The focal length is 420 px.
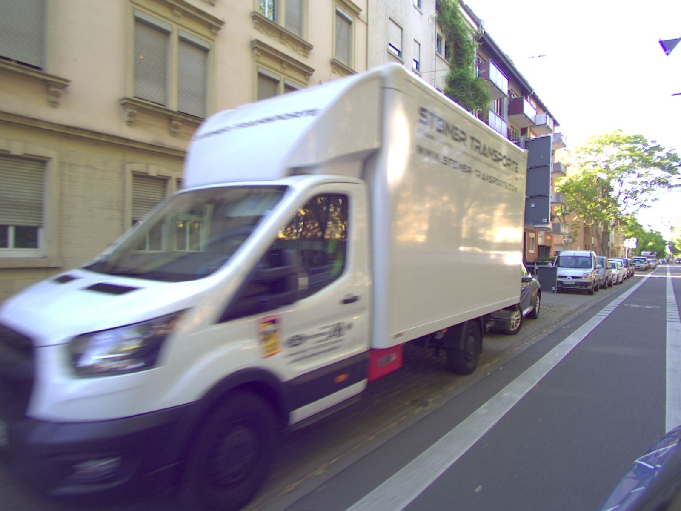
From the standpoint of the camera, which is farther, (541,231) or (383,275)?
(541,231)

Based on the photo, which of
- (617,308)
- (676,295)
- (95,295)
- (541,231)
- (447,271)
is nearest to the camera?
(95,295)

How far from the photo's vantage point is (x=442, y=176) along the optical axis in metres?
4.43

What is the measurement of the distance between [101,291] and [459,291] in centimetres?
377

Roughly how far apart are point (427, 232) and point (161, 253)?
2484mm

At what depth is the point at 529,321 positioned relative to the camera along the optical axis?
9658mm

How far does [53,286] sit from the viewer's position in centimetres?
267

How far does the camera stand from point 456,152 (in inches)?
186

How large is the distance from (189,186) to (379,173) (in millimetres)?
1752

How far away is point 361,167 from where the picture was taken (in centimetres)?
378

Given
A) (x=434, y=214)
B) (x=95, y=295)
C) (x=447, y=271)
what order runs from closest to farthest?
(x=95, y=295) → (x=434, y=214) → (x=447, y=271)

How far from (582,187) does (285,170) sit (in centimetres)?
5689

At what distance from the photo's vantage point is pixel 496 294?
6.02 metres

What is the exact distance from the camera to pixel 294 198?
2.96m

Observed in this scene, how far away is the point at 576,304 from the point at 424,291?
35.5 feet

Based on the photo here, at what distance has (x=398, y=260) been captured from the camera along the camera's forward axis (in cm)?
378

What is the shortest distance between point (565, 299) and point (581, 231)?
5467cm

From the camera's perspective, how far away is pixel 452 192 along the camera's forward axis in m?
4.65

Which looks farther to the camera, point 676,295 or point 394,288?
point 676,295

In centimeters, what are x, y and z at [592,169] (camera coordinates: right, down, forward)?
(3068, -1018, 5400)

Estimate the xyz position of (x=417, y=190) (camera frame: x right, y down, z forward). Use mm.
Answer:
(719, -581, 4011)

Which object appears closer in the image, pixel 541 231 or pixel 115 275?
pixel 115 275

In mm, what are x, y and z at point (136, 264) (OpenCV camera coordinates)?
(-1432, 61, 2871)
